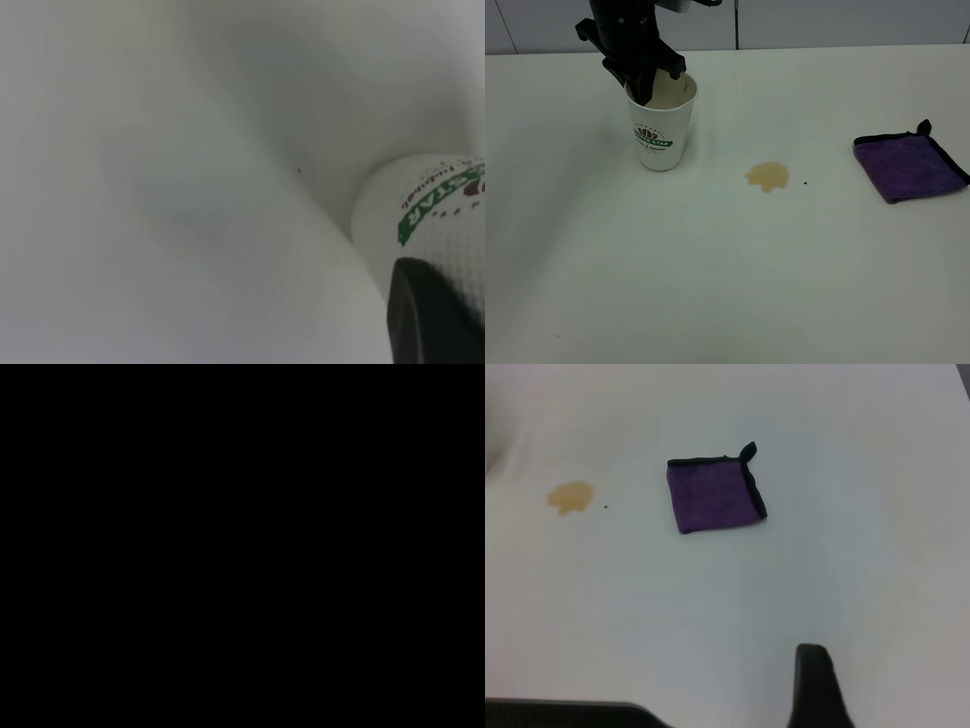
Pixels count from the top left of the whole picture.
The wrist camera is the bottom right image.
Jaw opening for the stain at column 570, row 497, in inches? Around 2.3 inches across.
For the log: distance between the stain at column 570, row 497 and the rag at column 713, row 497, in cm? Best guess: 18.3 centimeters.
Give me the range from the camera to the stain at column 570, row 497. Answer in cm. The depth is 59.4 centimeters.
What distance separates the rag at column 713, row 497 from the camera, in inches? Around 23.2 inches.
